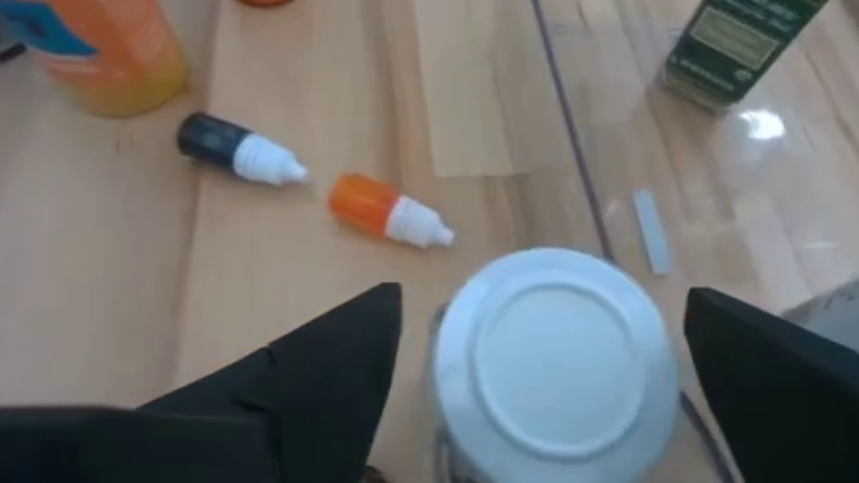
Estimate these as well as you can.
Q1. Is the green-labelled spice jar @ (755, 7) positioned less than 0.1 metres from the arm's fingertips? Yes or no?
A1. No

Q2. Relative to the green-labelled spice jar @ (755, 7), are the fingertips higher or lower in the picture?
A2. Lower

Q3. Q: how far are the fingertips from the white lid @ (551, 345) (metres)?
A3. 0.016

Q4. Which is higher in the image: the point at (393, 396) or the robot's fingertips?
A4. The robot's fingertips

